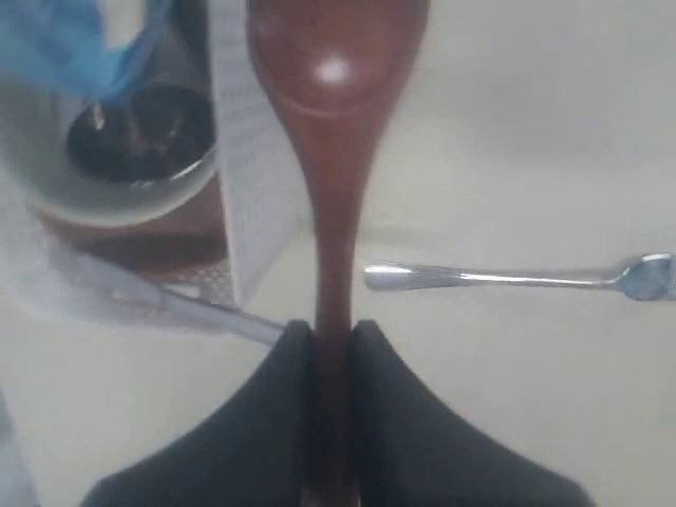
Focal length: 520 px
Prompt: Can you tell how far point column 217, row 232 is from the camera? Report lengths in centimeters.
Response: Estimated at 29.2 centimeters.

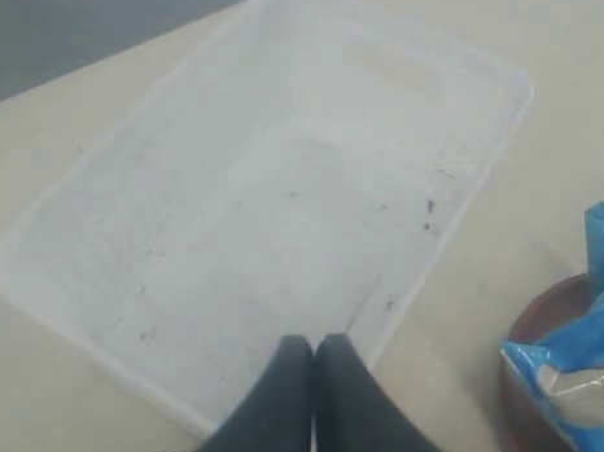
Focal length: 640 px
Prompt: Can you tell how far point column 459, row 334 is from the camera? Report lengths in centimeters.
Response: Estimated at 33.2 centimeters.

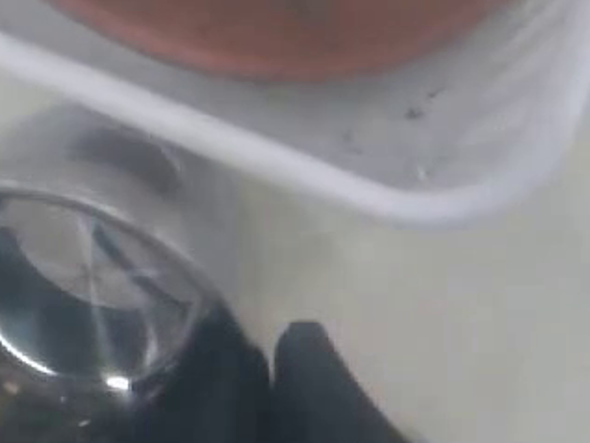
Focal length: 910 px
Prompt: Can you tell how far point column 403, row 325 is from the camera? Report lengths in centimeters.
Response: Estimated at 21.8 centimeters.

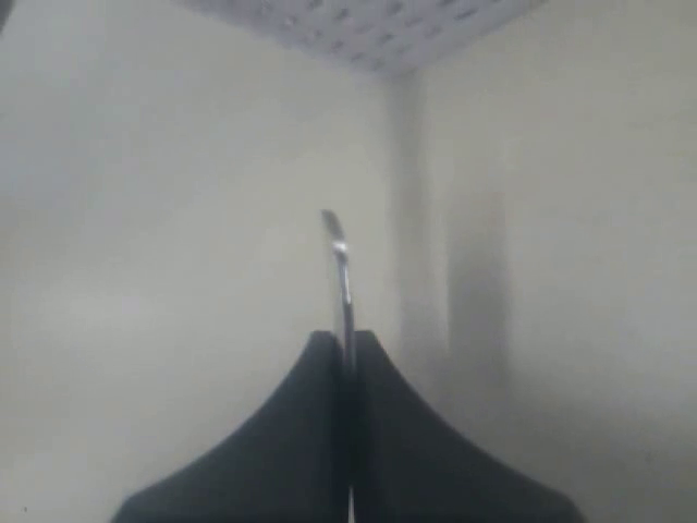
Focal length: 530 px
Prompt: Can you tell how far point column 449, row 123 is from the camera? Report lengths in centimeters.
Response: Estimated at 14.6 centimeters.

